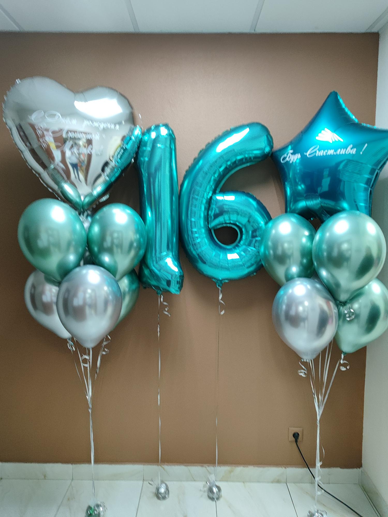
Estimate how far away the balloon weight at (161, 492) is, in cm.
187.2
